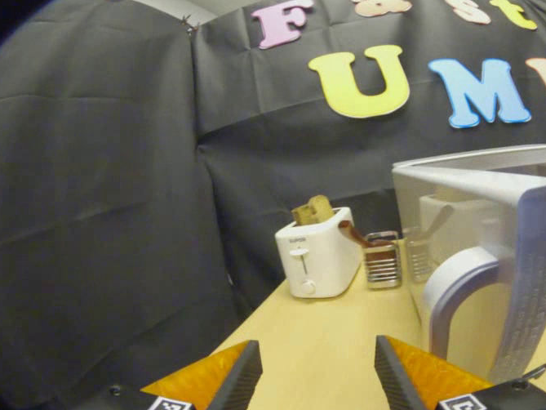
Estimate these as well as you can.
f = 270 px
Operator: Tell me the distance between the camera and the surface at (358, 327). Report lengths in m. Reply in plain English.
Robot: 0.393 m.
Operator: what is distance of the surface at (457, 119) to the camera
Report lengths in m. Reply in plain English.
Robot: Close to 0.687 m.
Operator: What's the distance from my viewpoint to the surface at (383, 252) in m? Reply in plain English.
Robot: I'd say 0.493 m.
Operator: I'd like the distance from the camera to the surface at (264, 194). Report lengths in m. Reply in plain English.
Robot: The depth is 0.928 m.
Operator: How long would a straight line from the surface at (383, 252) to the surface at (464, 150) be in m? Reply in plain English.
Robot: Around 0.564 m.
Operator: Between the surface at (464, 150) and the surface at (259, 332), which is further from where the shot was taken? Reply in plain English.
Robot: The farther one is the surface at (464, 150).
